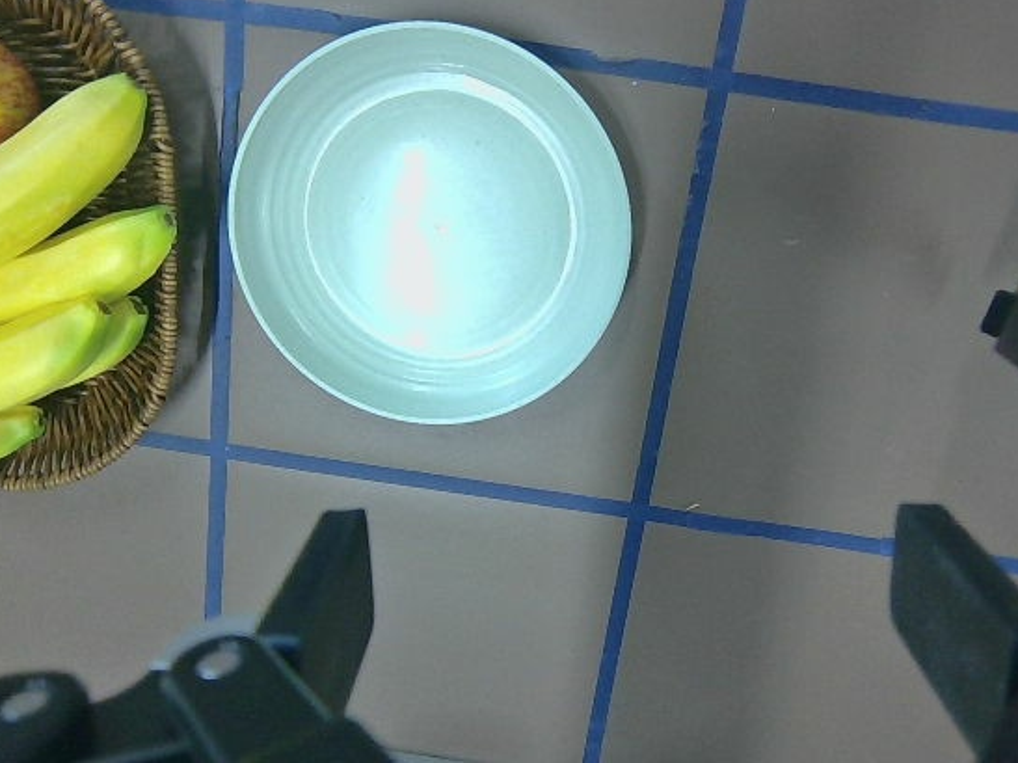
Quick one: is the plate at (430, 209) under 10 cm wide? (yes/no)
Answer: no
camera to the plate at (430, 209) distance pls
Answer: about 17.3 in
